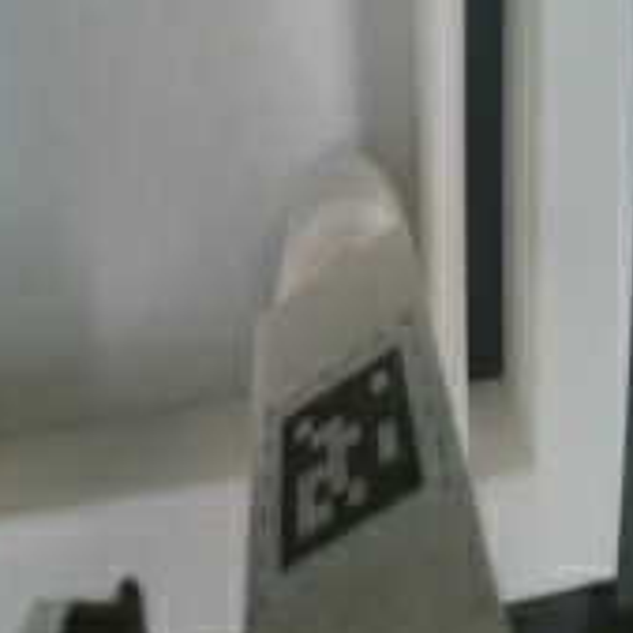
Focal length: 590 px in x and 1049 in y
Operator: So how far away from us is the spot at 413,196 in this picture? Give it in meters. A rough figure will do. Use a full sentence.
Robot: From where the picture was taken, the spot at 413,196 is about 0.15 meters away.
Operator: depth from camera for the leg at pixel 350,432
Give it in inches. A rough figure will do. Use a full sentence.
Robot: The leg at pixel 350,432 is at a depth of 4 inches.
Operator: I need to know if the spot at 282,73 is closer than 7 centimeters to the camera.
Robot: no
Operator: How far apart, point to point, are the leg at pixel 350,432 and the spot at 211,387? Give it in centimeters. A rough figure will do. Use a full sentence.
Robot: The straight-line distance between the leg at pixel 350,432 and the spot at 211,387 is 8 centimeters.
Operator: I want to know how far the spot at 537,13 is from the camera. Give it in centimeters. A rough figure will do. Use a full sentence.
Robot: Relative to the camera, the spot at 537,13 sits at a depth of 12 centimeters.
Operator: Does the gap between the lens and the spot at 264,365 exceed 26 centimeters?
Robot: no
